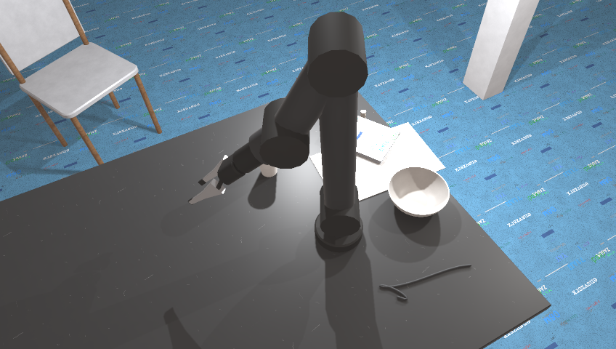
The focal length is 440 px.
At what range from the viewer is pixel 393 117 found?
2.62 m

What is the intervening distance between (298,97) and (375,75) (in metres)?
2.18

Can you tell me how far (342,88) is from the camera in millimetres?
737

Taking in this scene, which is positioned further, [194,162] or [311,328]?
[194,162]

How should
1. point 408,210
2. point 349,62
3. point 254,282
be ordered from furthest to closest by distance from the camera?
point 408,210 → point 254,282 → point 349,62

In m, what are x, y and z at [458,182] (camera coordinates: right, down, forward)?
(0.778, 0.040, 2.305)

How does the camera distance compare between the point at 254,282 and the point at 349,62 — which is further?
the point at 254,282

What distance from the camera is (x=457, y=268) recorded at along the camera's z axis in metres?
1.11

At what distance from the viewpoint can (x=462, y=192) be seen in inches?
89.11

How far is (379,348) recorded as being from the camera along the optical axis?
3.279ft

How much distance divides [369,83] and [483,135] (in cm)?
76.1

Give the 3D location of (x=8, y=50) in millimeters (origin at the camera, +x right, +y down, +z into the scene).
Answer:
(-1401, -579, 2077)

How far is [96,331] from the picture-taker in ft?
3.42

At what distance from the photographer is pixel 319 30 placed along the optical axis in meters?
0.73

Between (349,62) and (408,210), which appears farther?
(408,210)

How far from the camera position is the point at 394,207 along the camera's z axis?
1236 mm

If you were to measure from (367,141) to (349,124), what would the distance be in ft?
1.81

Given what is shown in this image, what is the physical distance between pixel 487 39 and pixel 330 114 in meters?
2.01

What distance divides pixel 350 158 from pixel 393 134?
518 millimetres

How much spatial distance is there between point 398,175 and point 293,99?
0.55 metres

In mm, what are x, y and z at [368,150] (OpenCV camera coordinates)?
(184, -74, 1351)

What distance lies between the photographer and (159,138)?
2.57 metres

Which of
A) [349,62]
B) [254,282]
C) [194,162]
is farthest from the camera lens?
[194,162]
